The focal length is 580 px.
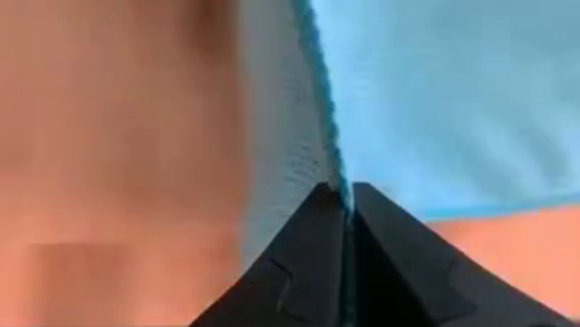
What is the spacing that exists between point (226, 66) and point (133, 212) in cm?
7.7

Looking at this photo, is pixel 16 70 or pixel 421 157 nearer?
pixel 16 70

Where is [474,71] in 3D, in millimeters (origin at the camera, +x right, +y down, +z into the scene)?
(92, -46, 285)

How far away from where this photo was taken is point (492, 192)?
287 mm

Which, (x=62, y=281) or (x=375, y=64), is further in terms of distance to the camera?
(x=375, y=64)

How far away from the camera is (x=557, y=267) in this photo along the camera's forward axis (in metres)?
0.296

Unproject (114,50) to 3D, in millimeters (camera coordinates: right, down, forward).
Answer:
(-79, -51, 254)

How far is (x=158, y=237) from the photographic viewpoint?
25.7cm

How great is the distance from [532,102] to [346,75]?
100mm

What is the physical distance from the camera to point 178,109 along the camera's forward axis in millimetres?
260

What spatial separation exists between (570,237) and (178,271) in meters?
0.197

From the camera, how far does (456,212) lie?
283 millimetres

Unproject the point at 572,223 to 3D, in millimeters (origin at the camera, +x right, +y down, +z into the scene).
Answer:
(145, 30, 298)

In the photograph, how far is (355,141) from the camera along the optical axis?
0.271 m

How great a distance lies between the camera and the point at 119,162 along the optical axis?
254 mm

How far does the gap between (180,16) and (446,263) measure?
21.5 cm

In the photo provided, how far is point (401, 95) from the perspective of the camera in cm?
27.7

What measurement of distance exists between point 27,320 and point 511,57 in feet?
0.839

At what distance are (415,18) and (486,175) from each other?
0.085m

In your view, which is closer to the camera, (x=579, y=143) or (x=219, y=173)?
(x=219, y=173)

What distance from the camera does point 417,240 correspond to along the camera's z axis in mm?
81
